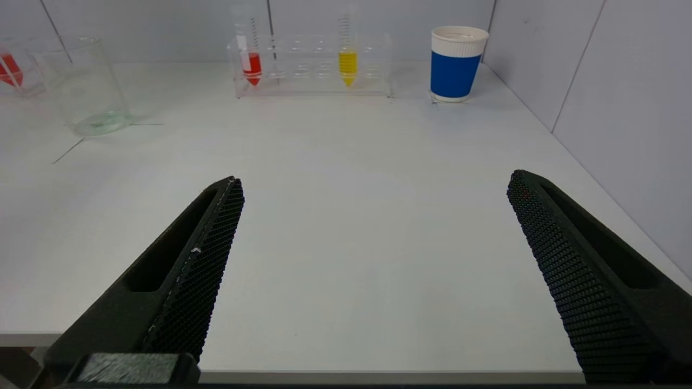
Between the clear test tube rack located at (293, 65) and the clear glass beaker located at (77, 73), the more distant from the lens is the clear test tube rack.
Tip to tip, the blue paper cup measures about 10.9 centimetres.
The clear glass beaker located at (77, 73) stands 10.4 centimetres high.
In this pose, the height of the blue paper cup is 8.9 centimetres.
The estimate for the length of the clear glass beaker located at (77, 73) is 13.1 centimetres.
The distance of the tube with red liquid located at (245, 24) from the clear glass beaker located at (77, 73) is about 21.3 centimetres.
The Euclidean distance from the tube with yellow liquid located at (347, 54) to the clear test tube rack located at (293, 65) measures 14.5 centimetres.
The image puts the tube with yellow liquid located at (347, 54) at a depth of 50.9 centimetres.
